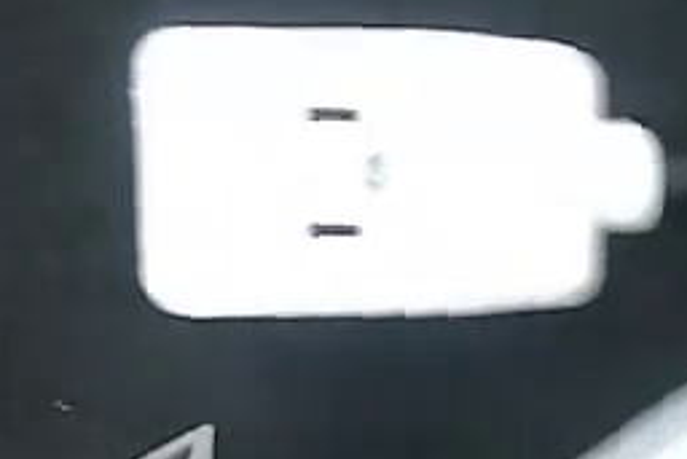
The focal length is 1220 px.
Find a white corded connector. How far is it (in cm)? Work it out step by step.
Position in the image: (323, 170)
Opposite edges: (138, 171), (661, 171)
Size in pixels = 661 - 138 = 523 px
Real size ~ 5.7 cm
Distance = focal length * real size / size in pixels = 1220 * 5.7 / 523 = 13.3 cm
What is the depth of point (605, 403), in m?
0.148
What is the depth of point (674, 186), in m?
0.144
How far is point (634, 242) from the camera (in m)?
0.146
